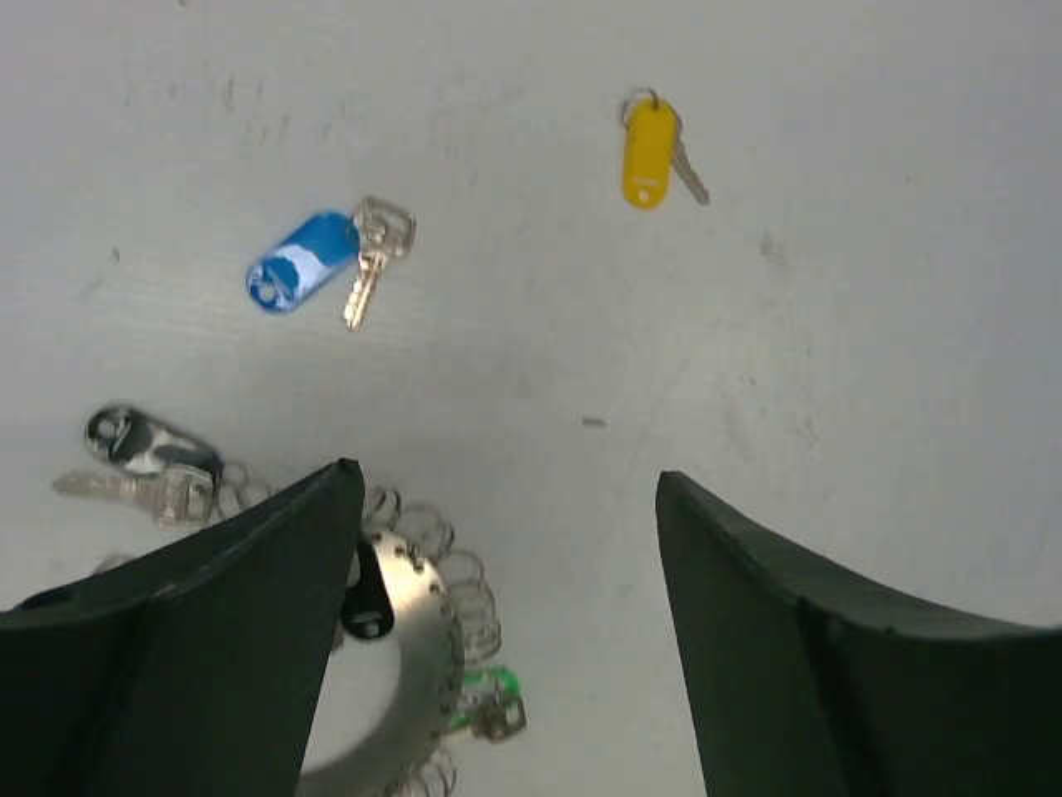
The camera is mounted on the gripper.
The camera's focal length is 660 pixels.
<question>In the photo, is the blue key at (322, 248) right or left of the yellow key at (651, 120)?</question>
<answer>Left</answer>
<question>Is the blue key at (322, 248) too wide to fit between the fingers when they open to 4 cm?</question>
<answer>No</answer>
